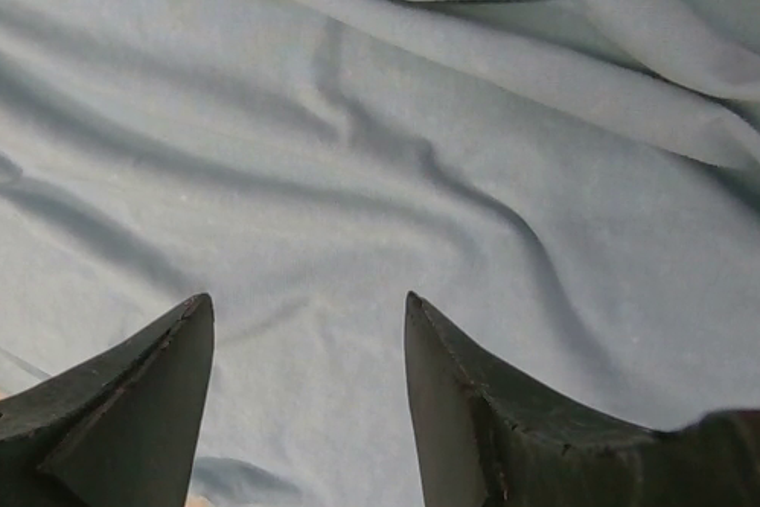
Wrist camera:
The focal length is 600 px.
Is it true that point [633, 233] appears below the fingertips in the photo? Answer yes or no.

no

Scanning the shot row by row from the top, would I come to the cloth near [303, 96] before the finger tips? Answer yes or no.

yes

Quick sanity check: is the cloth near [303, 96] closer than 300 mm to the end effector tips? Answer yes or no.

yes

